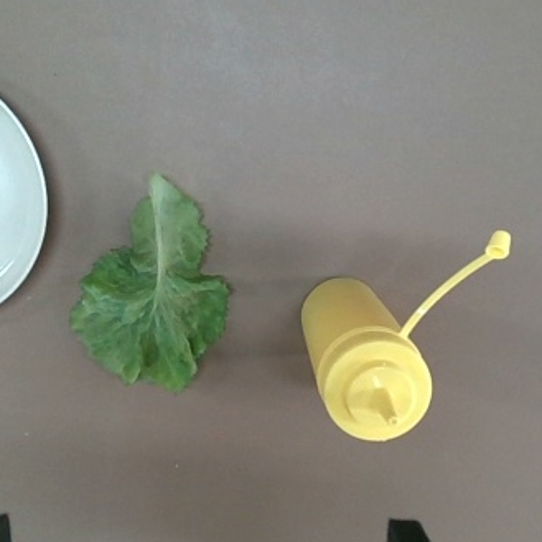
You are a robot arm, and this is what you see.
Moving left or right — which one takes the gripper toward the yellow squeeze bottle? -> Right.
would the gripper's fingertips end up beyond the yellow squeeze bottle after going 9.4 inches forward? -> Yes.
